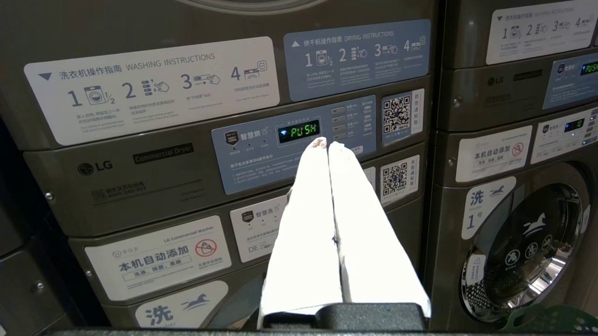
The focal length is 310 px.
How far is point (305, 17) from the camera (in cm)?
42.9
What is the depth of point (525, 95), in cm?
64.6
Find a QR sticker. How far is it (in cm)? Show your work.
Position in the image: (397, 105)
Endpoints: (396, 97), (397, 130)
Span in pixels = √((397 − 396)² + (130 − 97)²) = 33 px
Actual span ≈ 6.1 cm
Distance = focal length × actual span / span in pixels = 310 × 6.1 / 33 = 57.3 cm
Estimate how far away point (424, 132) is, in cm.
61.5
